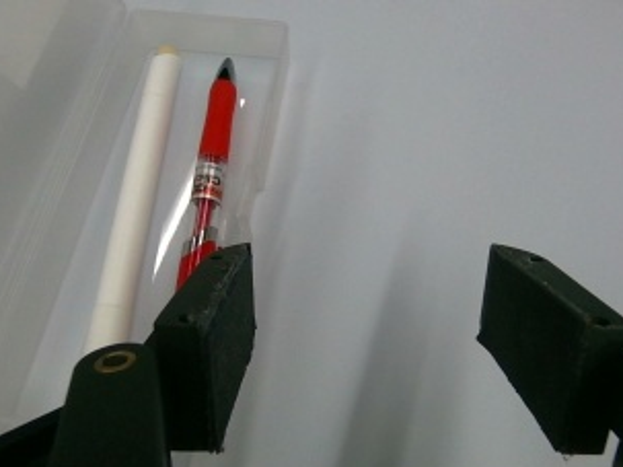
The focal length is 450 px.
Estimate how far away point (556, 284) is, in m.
0.080
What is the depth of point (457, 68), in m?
0.208
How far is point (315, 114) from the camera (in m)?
0.198
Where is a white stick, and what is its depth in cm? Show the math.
Position in the image: (124, 260)
Edge pixels: (120, 198), (152, 205)
Size in the image = √((152 - 120)² + (205 - 198)²) = 33 px
True size ≈ 1.2 cm
Distance = focal length × true size / size in the image = 450 × 1.2 / 33 = 16.4 cm
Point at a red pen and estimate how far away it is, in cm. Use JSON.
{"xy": [208, 184], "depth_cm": 16.9}
